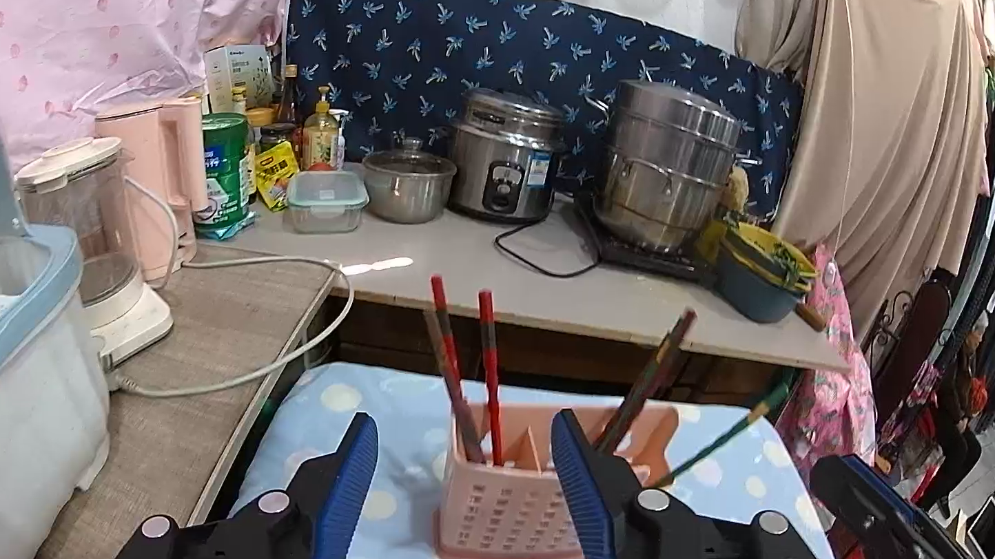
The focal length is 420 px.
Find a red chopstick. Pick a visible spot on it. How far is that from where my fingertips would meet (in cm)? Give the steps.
Where the fingertips would meet: at (461, 418), depth ~ 13.1 cm
Red chopstick: at (435, 279), depth ~ 27.2 cm
Ahead = object depth - fingertip depth = 27.2 - 13.1 = 14.1 cm
Right of the fingertips ~ -1.7 cm
Down from the fingertips ~ -5.3 cm
Straight-line distance = sqrt(ahead**2 + right**2 + down**2) = sqrt(14.1**2 + (-1.7)**2 + (-5.3)**2) = 15.2 cm
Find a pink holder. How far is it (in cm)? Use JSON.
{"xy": [497, 515], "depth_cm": 27.9}
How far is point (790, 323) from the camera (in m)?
0.745
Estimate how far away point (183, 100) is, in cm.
39.2
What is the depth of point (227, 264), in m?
0.539
